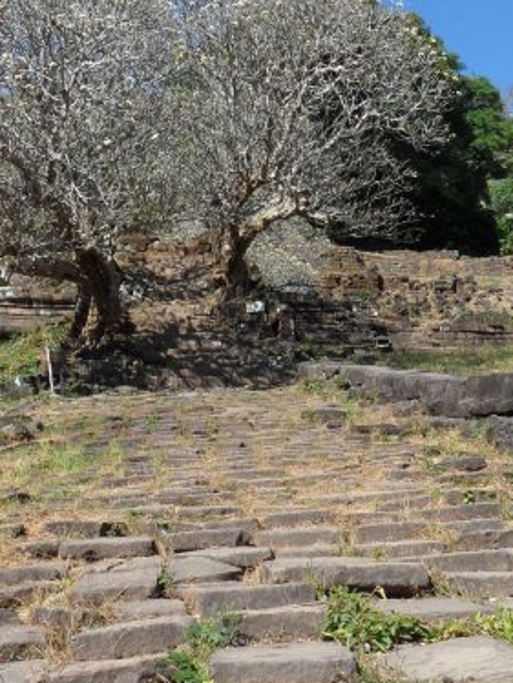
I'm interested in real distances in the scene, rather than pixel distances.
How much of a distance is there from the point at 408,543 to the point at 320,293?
15.8m

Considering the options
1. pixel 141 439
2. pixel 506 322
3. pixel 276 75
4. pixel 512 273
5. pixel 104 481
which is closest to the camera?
pixel 104 481

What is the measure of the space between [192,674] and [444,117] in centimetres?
2961

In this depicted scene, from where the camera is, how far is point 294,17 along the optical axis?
17842 millimetres

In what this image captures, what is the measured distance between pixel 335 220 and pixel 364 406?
8.59 meters

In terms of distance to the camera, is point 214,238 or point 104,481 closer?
point 104,481

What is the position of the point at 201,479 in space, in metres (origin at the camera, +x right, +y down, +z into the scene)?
(-0.40, 0.98, 6.74)

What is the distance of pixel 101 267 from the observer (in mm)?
13826

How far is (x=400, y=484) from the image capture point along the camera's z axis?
6.09 m

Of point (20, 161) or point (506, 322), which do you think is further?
point (506, 322)

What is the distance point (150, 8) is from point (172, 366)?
7401 mm

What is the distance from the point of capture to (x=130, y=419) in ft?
33.1

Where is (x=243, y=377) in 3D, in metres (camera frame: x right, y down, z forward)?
(-0.21, 0.52, 14.18)

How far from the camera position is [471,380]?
823 centimetres

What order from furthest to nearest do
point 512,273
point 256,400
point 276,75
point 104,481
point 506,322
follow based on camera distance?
point 512,273
point 506,322
point 276,75
point 256,400
point 104,481

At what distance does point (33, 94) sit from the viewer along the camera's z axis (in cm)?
1278

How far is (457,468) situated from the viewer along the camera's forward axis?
647 centimetres

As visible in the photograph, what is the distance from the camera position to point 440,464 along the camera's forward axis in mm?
6558

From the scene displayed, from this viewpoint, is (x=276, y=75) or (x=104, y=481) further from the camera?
(x=276, y=75)

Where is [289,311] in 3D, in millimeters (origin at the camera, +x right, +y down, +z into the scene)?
(602, -595, 18056)

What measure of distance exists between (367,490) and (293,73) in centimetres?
1190

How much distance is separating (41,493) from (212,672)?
372 cm

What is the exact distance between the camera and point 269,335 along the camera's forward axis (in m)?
16.8
